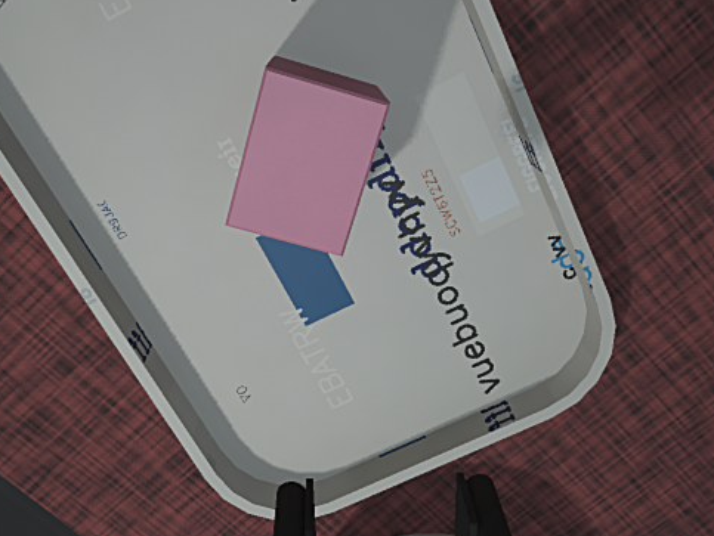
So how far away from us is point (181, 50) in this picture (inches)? Maybe 10.0 inches.
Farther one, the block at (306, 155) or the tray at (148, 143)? The tray.
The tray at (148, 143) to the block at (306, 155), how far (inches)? I get 3.1 inches.
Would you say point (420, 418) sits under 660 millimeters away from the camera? Yes.
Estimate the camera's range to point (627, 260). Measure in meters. The depth is 0.295 meters.
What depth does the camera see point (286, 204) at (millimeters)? That's 222 millimeters.
